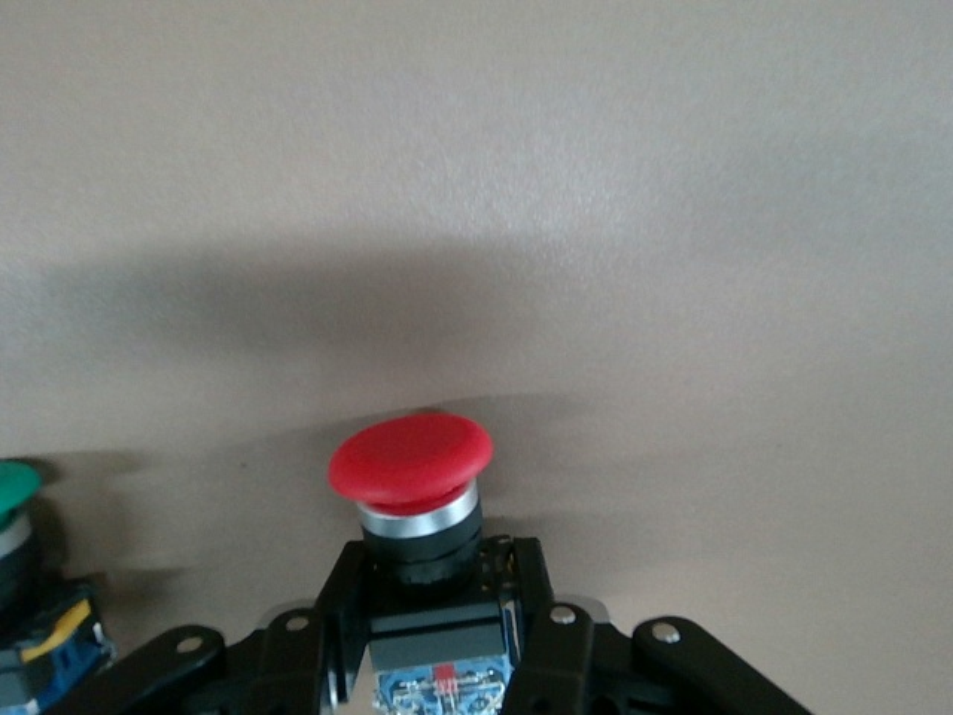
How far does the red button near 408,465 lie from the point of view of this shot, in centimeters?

Close to 14.1 centimeters.

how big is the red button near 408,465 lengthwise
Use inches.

I make the red button near 408,465 about 1.6 inches.

